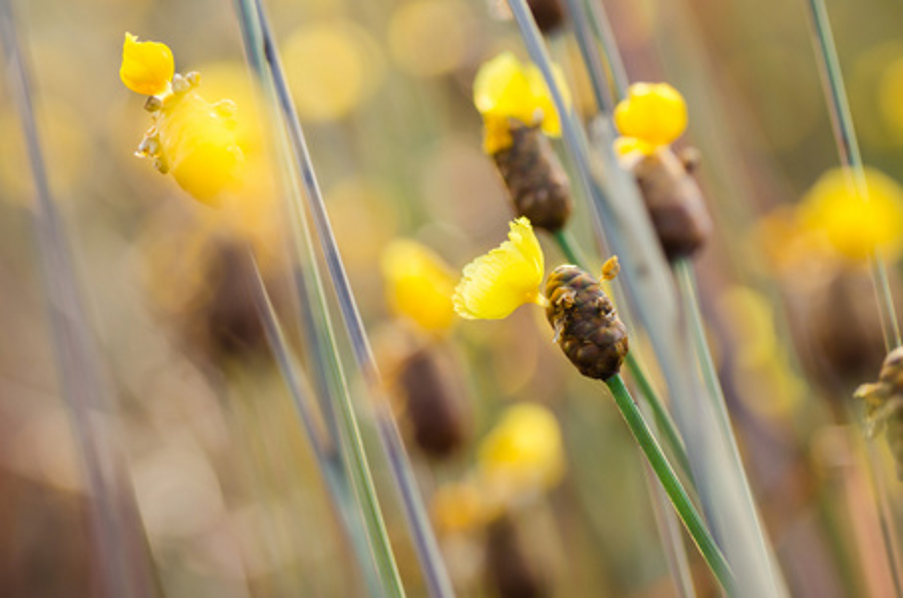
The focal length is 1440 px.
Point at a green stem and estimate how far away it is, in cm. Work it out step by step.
Pixel: (636, 369)
Edges: (561, 230), (690, 471)
Size in the image = sqrt((690 - 561)^2 + (471 - 230)^2) = 273 px
Actual size ≈ 3.6 cm
Distance = focal length * actual size / size in the image = 1440 * 3.6 / 273 = 19.0 cm
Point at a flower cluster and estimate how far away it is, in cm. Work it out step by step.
Pixel: (182, 124)
Edges: (128, 34), (224, 192)
Size in the image = sqrt((224 - 128)^2 + (192 - 34)^2) = 185 px
Actual size ≈ 2.2 cm
Distance = focal length * actual size / size in the image = 1440 * 2.2 / 185 = 17.1 cm
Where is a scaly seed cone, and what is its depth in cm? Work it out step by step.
Pixel: (585, 323)
Edges: (559, 268), (610, 375)
Size in the image = sqrt((610 - 559)^2 + (375 - 268)^2) = 119 px
Actual size ≈ 1.4 cm
Distance = focal length * actual size / size in the image = 1440 * 1.4 / 119 = 16.9 cm
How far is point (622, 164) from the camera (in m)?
0.206
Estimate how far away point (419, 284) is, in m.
0.247
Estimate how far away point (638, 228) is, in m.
0.206
